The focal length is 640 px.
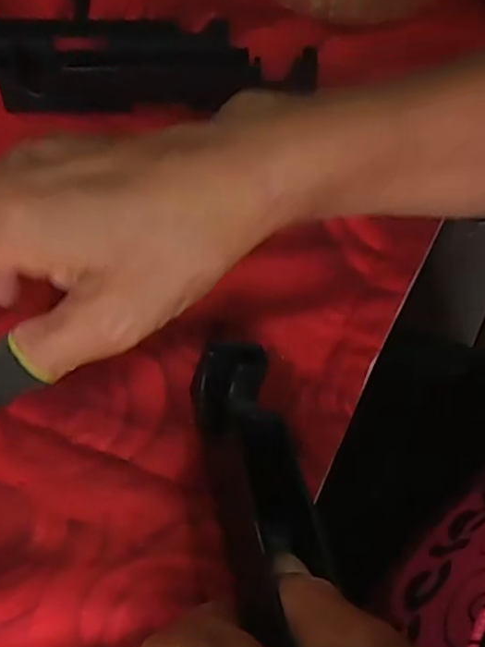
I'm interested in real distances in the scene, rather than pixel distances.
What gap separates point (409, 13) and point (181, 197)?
1.224 ft

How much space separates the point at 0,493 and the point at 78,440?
0.121ft

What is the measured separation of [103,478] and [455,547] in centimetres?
14.0

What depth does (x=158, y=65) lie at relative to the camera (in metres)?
0.421

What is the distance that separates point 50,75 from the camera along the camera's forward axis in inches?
16.52

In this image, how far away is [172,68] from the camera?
0.420m

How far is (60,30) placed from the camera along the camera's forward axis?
0.446 metres

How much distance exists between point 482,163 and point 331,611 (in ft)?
0.587

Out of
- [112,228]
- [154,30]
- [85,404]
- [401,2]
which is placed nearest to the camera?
[112,228]

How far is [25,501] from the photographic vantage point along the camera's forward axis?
0.241 metres

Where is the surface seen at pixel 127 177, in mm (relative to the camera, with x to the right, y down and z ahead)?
(-37, -46, 215)

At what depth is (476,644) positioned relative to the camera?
184 millimetres

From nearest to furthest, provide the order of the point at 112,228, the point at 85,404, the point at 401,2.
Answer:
1. the point at 112,228
2. the point at 85,404
3. the point at 401,2

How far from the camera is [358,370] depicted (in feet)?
0.935

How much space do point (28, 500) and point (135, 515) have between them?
43 millimetres

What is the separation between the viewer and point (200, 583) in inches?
8.69

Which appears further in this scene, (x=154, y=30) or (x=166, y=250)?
(x=154, y=30)

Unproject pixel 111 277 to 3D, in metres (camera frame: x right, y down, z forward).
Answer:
(-0.043, -0.014, 0.214)

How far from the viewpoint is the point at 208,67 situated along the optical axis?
413 millimetres

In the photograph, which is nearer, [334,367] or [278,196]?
[278,196]

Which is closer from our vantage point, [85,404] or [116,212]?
[116,212]

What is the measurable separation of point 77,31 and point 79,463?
0.314 meters

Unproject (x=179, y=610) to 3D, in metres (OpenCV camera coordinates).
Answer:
(-0.022, 0.100, 0.213)
